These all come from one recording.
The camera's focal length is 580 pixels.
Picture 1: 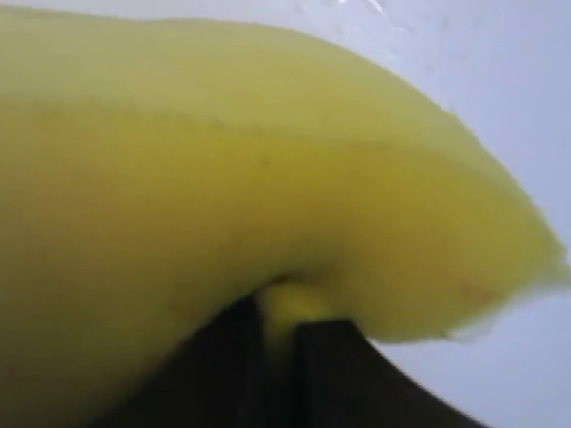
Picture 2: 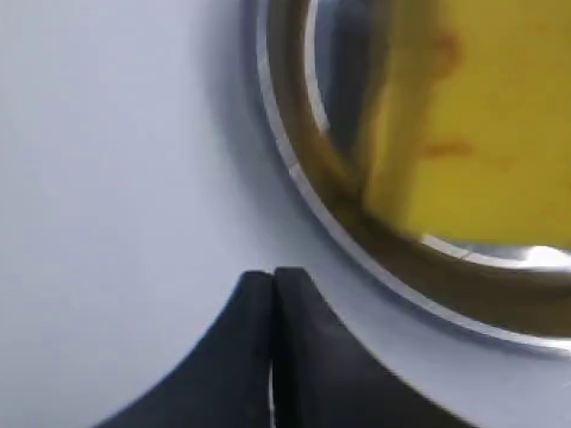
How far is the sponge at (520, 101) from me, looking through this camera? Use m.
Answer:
0.185
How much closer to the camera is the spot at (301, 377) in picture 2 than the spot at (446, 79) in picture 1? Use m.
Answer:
0.061
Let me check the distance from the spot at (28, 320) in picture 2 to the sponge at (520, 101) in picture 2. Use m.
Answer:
0.214
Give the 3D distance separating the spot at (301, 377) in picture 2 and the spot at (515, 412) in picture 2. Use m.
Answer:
0.228
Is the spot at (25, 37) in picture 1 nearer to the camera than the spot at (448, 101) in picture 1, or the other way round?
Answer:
spot at (25, 37) in picture 1
